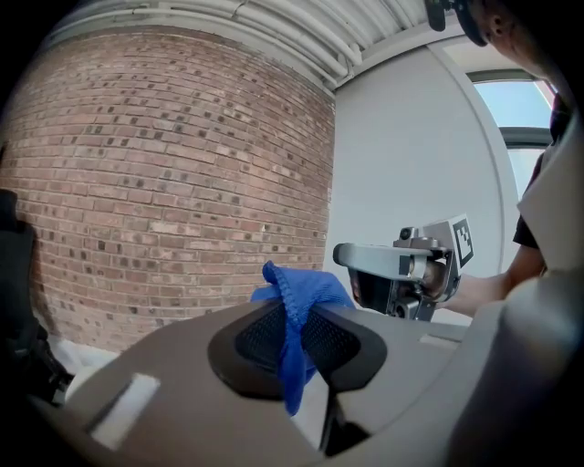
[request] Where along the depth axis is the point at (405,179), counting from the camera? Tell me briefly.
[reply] The distance between the lens and the point at (405,179) is 70.2 centimetres.
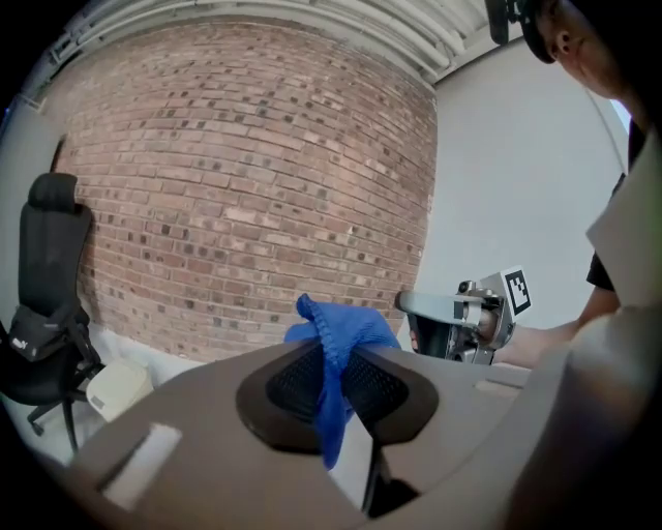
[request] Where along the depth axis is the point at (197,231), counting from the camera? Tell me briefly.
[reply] The distance between the lens and the point at (197,231) is 51.2 centimetres.
